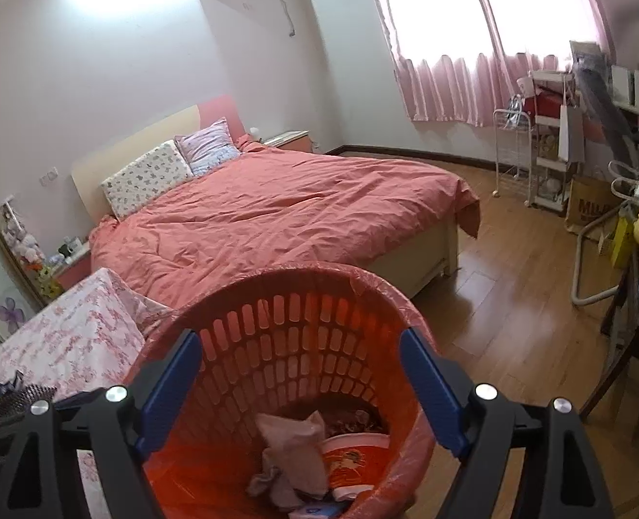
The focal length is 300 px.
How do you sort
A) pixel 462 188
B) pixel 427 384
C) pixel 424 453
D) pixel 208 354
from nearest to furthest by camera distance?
1. pixel 427 384
2. pixel 424 453
3. pixel 208 354
4. pixel 462 188

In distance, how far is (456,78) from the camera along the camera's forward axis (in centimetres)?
173.0

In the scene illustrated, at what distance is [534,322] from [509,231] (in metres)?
0.637

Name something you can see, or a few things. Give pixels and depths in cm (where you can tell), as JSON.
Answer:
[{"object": "small blue-and-white box", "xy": [313, 516]}, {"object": "grey cloth", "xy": [292, 455], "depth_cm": 29.3}, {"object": "red-and-white paper cup", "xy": [352, 465], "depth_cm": 28.7}, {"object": "red cover", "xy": [280, 218], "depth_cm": 104.1}]

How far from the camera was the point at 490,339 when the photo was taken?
935 millimetres

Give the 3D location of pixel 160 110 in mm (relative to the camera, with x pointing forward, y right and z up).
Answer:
(2014, -1313, 1257)

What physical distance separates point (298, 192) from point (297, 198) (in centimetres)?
5.1

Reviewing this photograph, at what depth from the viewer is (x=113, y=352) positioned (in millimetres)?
285

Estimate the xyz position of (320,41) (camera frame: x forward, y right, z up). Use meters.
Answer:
(2.522, 0.049, 2.291)

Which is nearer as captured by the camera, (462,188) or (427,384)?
(427,384)

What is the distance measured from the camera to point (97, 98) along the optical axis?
1636 millimetres

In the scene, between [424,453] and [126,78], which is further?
[126,78]

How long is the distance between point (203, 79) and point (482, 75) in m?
2.245

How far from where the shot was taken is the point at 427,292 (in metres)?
1.222

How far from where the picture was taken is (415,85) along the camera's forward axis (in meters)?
2.054

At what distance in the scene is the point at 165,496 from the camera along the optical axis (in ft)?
0.514

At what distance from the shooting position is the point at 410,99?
7.106ft

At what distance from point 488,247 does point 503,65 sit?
1233 mm
